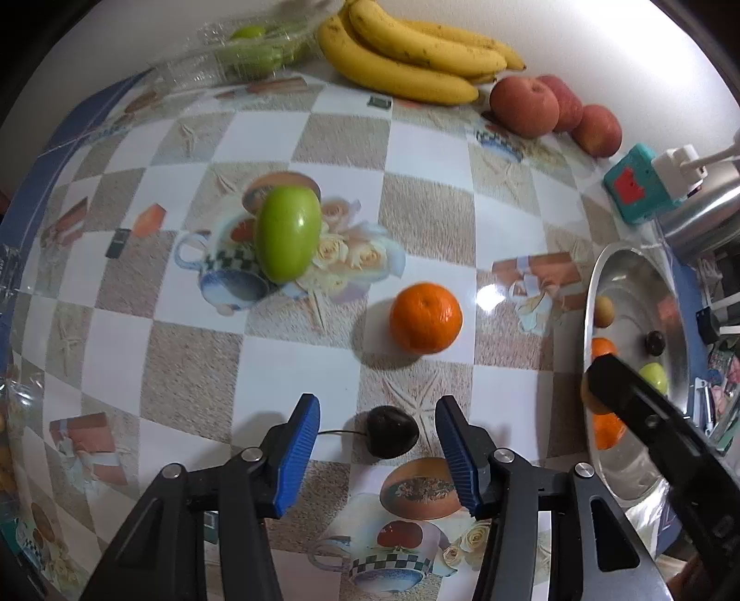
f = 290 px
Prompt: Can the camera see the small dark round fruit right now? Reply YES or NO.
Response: YES.

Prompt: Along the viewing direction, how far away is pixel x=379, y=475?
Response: 14.0 centimeters.

